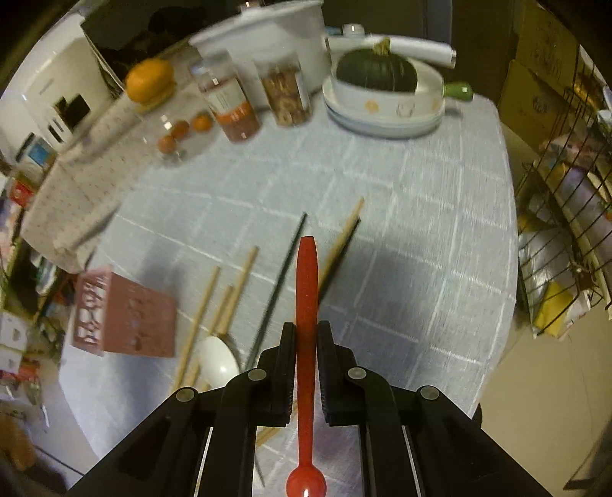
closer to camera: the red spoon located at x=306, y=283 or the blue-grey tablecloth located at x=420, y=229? the red spoon
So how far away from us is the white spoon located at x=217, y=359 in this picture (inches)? The white spoon located at x=217, y=359 sits about 8.0 inches away.
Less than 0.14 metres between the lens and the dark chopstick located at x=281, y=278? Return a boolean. false
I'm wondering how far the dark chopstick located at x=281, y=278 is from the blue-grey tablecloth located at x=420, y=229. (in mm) Somewhere around 144 millimetres.
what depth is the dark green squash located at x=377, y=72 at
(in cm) Estimated at 18.4 centimetres.
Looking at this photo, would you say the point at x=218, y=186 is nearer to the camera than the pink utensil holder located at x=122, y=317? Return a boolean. false
